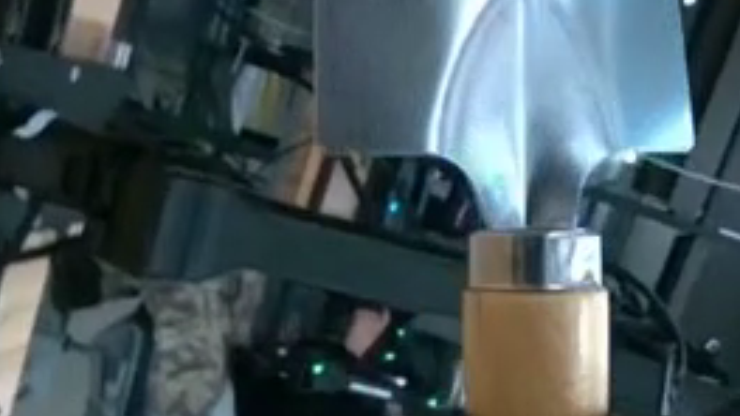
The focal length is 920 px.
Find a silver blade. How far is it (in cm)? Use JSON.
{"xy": [502, 49], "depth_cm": 10.2}
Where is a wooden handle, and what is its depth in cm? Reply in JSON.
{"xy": [533, 333], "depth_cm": 9.8}
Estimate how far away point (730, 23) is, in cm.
484.2
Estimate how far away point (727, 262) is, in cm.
514.1
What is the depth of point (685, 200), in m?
5.08
